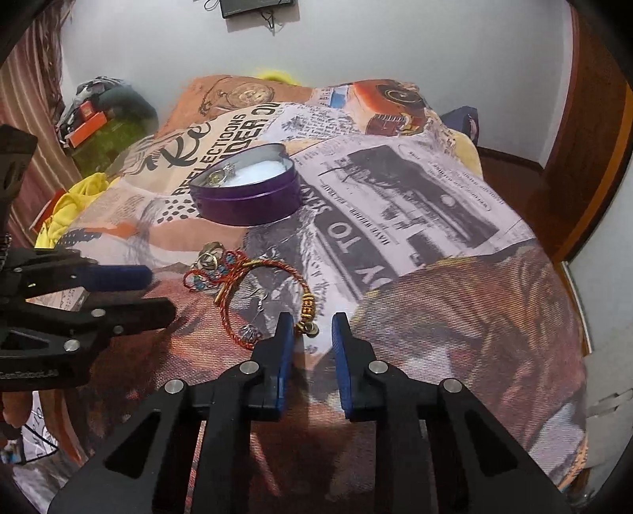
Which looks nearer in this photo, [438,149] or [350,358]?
[350,358]

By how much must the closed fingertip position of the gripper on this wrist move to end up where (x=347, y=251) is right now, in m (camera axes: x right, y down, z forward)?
(0.023, -0.043, 0.021)

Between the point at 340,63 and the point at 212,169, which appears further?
the point at 340,63

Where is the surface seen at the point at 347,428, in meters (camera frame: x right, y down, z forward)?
(0.017, 0.071, 0.086)

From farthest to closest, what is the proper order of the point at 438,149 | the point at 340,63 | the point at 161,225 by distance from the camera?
the point at 340,63
the point at 438,149
the point at 161,225

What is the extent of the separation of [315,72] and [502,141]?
1.378m

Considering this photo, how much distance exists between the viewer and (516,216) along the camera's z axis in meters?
0.166

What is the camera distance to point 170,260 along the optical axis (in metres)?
0.177

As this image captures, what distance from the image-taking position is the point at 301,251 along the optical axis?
158mm

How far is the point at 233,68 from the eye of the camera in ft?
3.477

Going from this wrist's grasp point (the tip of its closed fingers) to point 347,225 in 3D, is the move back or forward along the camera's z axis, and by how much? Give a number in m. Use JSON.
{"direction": "forward", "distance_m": 0.037}

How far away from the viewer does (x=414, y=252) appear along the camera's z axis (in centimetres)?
14.2

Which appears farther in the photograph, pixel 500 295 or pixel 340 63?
pixel 340 63

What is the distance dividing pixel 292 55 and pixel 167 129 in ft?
3.188

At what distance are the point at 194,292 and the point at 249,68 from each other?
58.82 inches

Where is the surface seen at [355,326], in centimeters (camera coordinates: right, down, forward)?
(2.4, 3.3, 11.9)

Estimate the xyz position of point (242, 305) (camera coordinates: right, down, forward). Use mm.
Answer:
(-40, 26, 142)

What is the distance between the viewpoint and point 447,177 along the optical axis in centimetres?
20.9

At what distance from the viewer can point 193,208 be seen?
22.6 cm

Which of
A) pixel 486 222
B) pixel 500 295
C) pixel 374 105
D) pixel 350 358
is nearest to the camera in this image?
pixel 350 358

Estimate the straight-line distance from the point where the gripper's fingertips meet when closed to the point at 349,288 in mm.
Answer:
31

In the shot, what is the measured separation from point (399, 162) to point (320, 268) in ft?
0.534

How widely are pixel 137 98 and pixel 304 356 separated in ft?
6.068

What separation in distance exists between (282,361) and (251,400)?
21 millimetres

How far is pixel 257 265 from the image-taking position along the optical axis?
6.32 inches

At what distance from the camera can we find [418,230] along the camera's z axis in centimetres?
15.6

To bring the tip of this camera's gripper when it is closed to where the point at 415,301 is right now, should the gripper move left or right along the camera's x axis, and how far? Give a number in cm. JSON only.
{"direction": "right", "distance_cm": 5.6}
